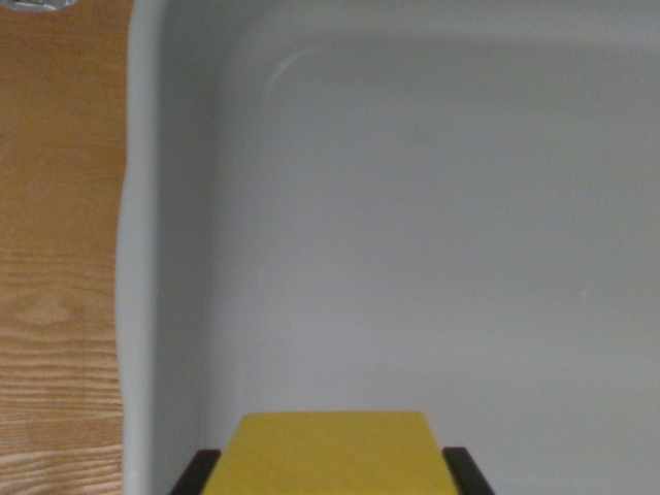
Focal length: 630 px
Find the distance between point (116,28) and point (275,85). I need it in mm.
About 121 millimetres
Which is at a greater distance from the camera, point (165,370) or point (245,335)?
Point (245,335)
what depth is point (132,462) at
I need it in mm.
About 348 millimetres
Give me the depth of point (495,450). I need it in mm.
About 471 millimetres
What's the camera depth reading for point (116,28) in mm?
About 452 millimetres
From this vantage point, how far off is point (19,331) in mm?
About 474 millimetres
Check whether the distance from the camera to point (275,85) is below 300 millimetres. Answer yes or no.
No
dist point (495,450) to point (165,370) in mm?
About 252 millimetres
